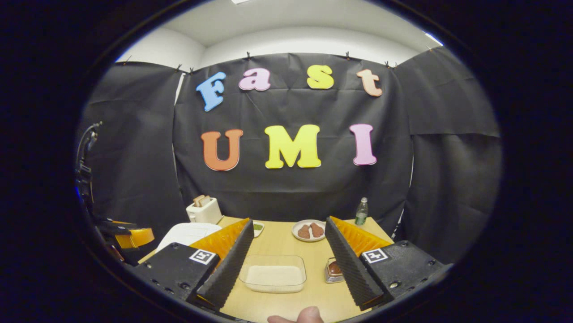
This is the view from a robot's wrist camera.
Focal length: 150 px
Question: I need to know which is nearer the camera, the rice tray seen at (272, 273) or the spot at pixel (338, 79).
Answer: the rice tray seen at (272, 273)

Question: the depth at the spot at pixel (186, 166)?
Answer: 881 mm

Question: So how far away from us is the spot at pixel (280, 242) in this picture?
Answer: 628 mm

Question: From the camera, how far is the spot at pixel (205, 163)?
Answer: 924 mm

Question: Say how far the spot at pixel (357, 64) is from the spot at pixel (283, 219).
Answer: 1598 mm

Question: quick q: the spot at pixel (368, 213) under 2000 mm from the cam?
Answer: yes

